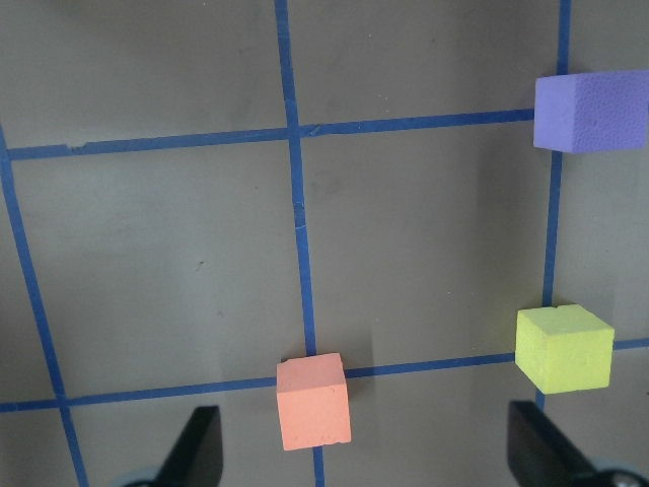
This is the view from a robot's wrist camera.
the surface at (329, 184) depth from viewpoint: 421 mm
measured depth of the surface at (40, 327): 437 mm
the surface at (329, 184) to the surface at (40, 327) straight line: 299 mm
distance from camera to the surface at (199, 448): 121 mm
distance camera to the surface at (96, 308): 436 mm
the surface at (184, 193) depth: 414 mm
